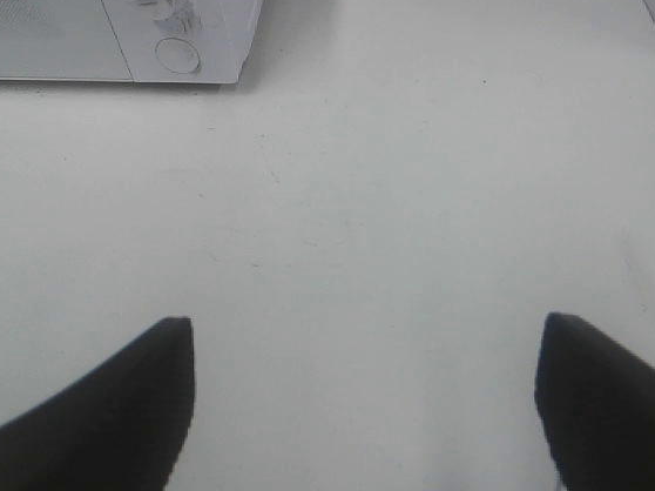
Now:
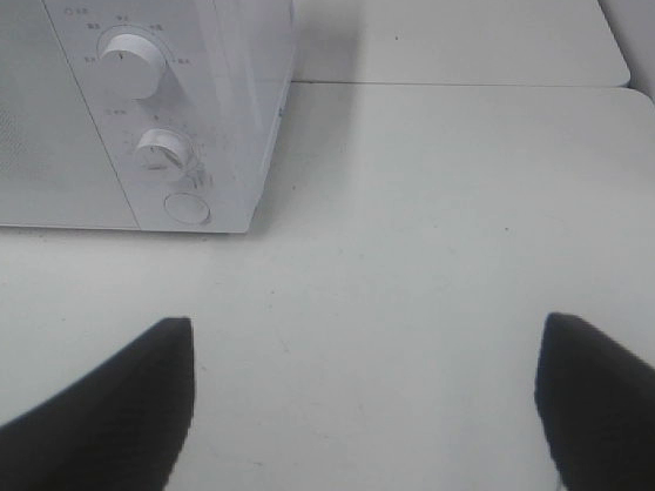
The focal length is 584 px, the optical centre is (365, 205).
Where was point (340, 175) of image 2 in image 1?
[326, 39]
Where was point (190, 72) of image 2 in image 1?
out of view
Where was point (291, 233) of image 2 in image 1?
[279, 88]
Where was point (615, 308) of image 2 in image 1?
[583, 144]
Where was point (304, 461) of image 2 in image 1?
[295, 264]
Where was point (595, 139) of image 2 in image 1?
[572, 6]
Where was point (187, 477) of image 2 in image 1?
[189, 278]
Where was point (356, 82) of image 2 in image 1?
out of view
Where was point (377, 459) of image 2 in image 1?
[361, 262]
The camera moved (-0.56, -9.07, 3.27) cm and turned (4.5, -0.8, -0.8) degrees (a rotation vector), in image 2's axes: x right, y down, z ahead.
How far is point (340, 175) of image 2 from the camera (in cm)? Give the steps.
Match in image 1: (326, 39)
Lens distortion: small
Without the rotation = (326, 39) rotated by (-4.5, 0.8, 0.8) degrees = (337, 87)
Disparity in y = 87 − 175 = -88 px
Pixels from centre = 87 − 205 = -118 px
Depth = (focal length × move down − pixels from centre × move ahead) ÷ disparity = (584 × (-9.07) − (-118) × 3.27) ÷ (-88) = (-5296.88 − (-385.86)) ÷ (-88) = -4911.02 ÷ (-88) = 55.8 cm
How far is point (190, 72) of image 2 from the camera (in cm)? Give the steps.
Match in image 1: out of view, so can't triangulate
Estimated depth ≈ 38.0 cm
